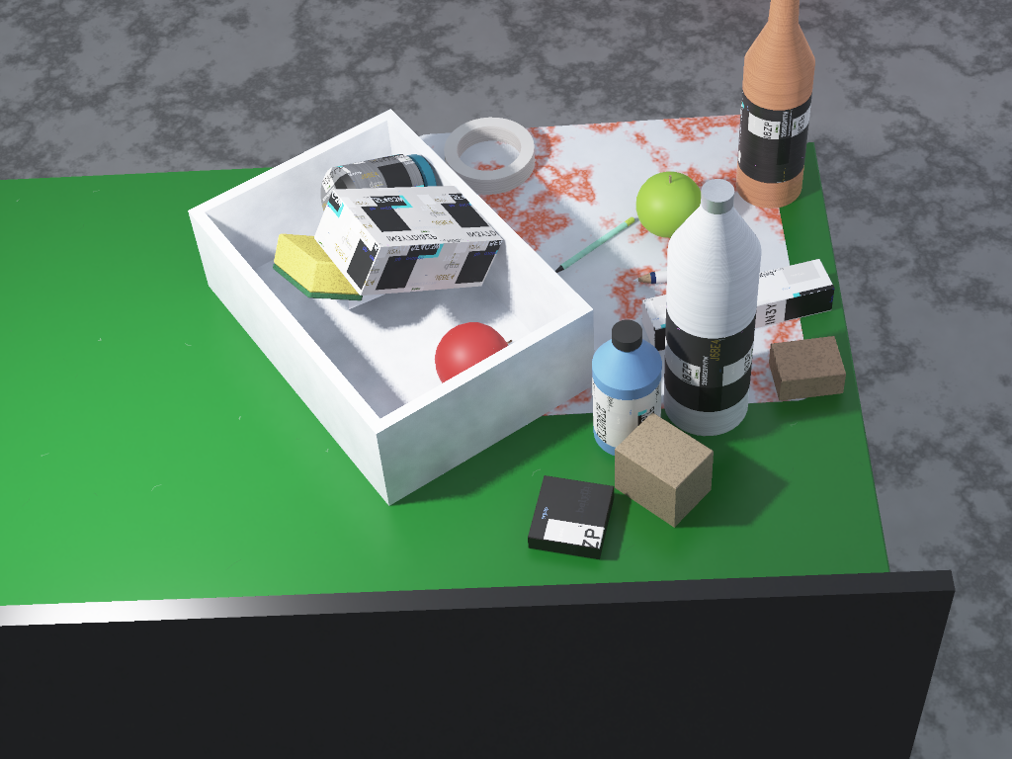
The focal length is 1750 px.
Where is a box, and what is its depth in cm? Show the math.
Location: (806, 368)
Endpoints: (772, 372), (842, 364)
Size in the image = √((842 − 772)² + (372 − 364)²) = 70 px
Physical size ≈ 7.4 cm
Distance = focal length × physical size ÷ size in the image = 1750 × 7.4 ÷ 70 = 185.0 cm
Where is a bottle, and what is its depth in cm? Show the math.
Location: (711, 315)
Endpoints: (666, 304), (756, 310)
Size in the image = √((756 − 666)² + (310 − 304)²) = 90 px
Physical size ≈ 8.6 cm
Distance = focal length × physical size ÷ size in the image = 1750 × 8.6 ÷ 90 = 167.2 cm
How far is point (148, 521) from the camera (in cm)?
177.1
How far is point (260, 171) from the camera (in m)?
2.086
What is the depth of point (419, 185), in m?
1.878
